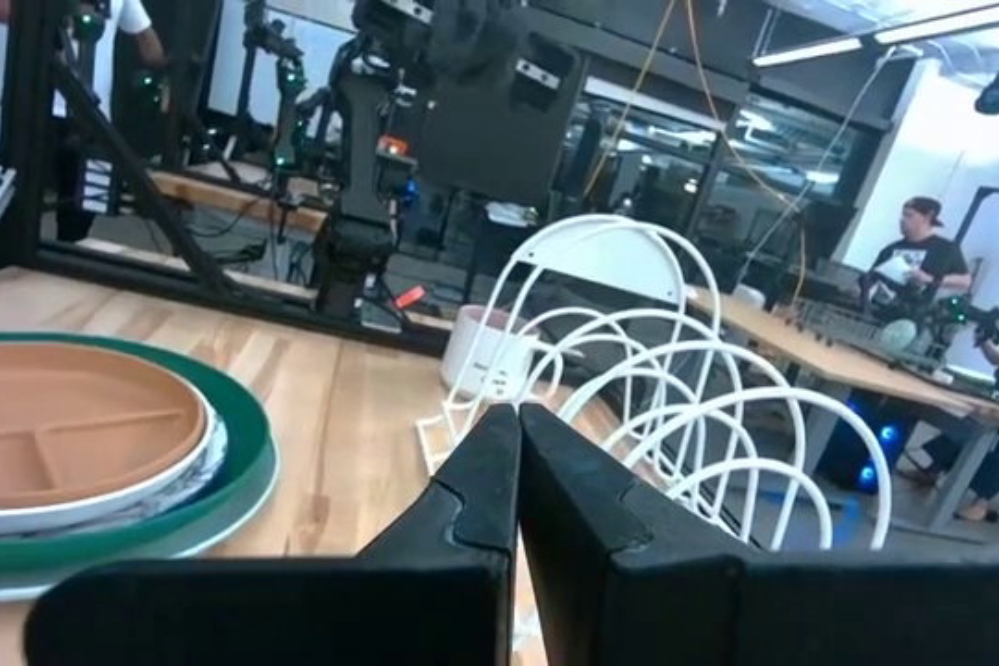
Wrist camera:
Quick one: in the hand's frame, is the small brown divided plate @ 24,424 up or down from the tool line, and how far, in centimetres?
12 cm down.
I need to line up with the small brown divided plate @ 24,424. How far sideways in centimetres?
28 cm to the left.
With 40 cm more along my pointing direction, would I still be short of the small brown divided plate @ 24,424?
No.
